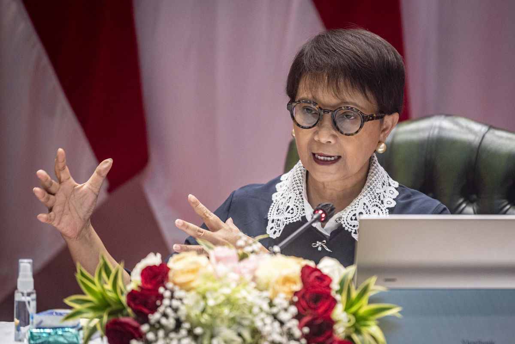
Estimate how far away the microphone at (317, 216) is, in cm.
476.9
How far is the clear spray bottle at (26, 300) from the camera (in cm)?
483.9
